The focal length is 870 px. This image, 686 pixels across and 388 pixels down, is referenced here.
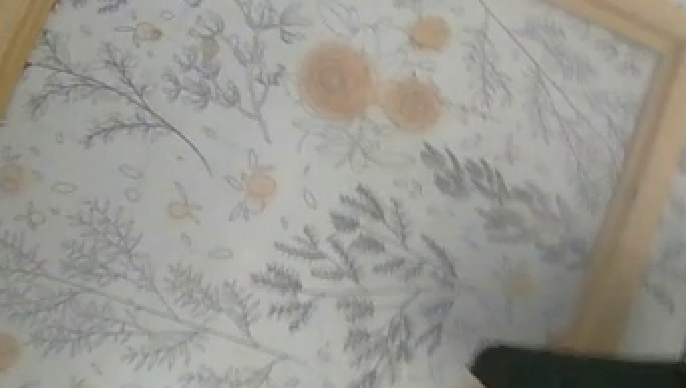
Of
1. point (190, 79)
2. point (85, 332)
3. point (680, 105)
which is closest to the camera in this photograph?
point (85, 332)

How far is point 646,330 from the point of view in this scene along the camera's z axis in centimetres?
44.6

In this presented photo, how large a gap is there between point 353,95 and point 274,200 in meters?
0.067

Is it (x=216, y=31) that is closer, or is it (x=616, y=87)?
(x=216, y=31)

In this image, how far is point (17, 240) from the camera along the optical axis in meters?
0.398

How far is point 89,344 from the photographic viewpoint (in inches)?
15.48

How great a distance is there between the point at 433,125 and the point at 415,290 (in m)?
0.085

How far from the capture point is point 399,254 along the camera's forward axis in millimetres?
430

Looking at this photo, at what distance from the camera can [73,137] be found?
413 millimetres

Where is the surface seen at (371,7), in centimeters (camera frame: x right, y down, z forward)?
(1.4, -9.3, 45.6)

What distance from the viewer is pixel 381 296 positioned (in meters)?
0.424

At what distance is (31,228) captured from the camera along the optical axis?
1.313ft

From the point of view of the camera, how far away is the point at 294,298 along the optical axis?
0.416m

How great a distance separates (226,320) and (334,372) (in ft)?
0.190

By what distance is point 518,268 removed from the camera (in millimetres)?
440

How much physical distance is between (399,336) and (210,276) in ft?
0.317

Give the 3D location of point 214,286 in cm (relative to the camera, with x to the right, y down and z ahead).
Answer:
(-6.2, 4.5, 41.0)

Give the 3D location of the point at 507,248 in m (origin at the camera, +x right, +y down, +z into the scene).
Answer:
(0.083, 0.029, 0.441)

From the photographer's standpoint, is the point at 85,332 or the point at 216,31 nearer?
the point at 85,332

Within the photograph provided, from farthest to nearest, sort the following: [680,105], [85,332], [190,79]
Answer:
[680,105]
[190,79]
[85,332]

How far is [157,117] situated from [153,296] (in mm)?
87

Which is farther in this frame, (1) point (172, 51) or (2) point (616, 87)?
(2) point (616, 87)

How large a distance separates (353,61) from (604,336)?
0.190 metres
